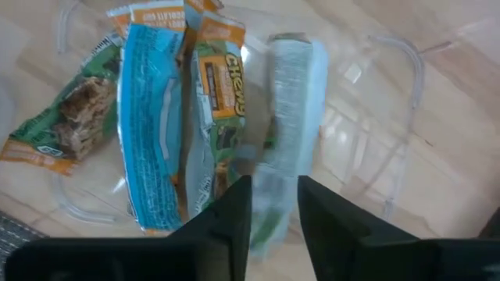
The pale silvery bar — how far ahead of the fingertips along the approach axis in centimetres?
roughly 4.1 cm
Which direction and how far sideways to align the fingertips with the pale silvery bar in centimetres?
right: 1.2 cm
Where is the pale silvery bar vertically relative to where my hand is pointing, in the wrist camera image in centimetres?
up: 0.5 cm
